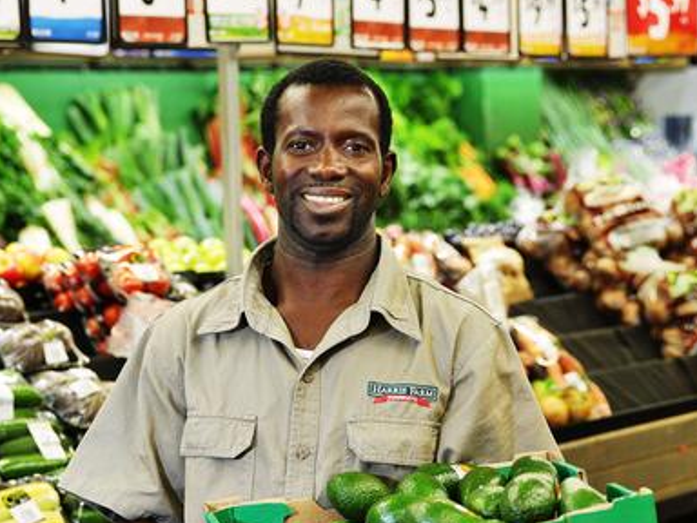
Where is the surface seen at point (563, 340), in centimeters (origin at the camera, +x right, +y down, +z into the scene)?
(75, 28, 511)

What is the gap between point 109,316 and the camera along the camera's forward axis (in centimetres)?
452

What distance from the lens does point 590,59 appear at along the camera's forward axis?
6.29 m

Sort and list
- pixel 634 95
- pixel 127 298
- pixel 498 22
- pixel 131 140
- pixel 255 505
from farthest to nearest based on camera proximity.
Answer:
pixel 634 95 → pixel 131 140 → pixel 498 22 → pixel 127 298 → pixel 255 505

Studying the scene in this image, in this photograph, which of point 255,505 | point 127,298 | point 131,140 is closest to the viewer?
point 255,505

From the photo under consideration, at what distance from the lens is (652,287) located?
5.27 metres

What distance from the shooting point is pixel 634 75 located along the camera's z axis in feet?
35.6

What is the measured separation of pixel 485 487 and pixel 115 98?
17.2 feet

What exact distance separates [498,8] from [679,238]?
1.11 m

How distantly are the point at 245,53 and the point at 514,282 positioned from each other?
1.29m

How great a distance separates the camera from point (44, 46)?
426 cm

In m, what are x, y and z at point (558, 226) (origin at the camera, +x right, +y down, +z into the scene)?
(0.79, -0.13, 5.50)

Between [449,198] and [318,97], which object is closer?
[318,97]

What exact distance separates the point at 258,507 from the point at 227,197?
8.27 feet

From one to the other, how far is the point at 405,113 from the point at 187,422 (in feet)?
21.3

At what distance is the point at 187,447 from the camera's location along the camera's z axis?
2287 millimetres

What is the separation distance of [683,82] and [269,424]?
924cm

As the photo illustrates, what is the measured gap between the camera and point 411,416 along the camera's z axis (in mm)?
2264

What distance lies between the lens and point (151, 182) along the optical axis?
682 cm

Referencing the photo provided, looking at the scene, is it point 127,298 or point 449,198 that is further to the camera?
point 449,198

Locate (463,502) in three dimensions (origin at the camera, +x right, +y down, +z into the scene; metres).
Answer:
(0.17, 0.36, 2.15)

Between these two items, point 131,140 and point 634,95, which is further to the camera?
point 634,95

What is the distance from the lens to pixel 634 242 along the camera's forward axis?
5.45 m
